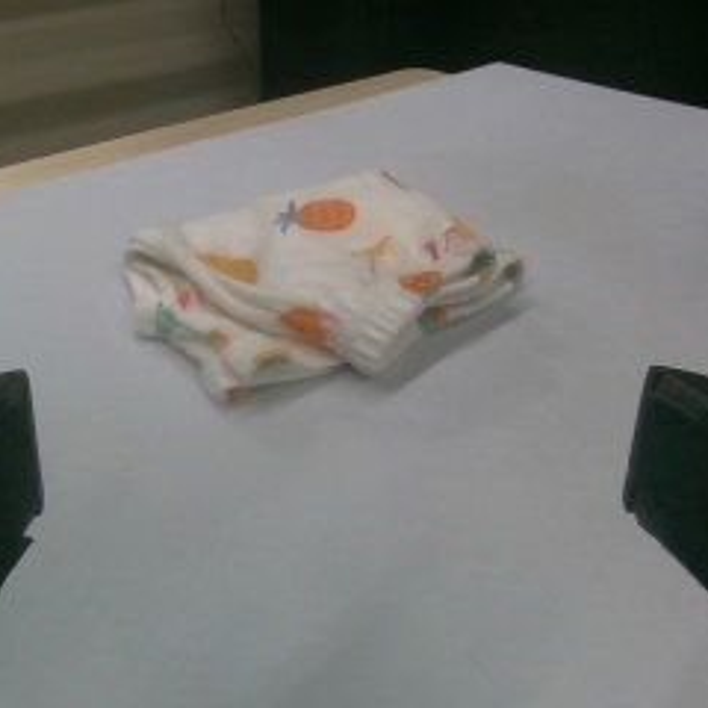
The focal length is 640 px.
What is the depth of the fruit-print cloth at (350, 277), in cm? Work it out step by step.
Actual size: about 15.2 cm
Opposite edges: (141, 332), (489, 242)
Size in the image = sqrt((489 - 141)^2 + (332 - 242)^2) = 359 px
Distance from the camera = focal length * actual size / size in the image = 640 * 15.2 / 359 = 27.1 cm
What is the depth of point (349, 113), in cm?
50.6
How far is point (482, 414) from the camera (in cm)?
23.2
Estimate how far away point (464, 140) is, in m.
0.454
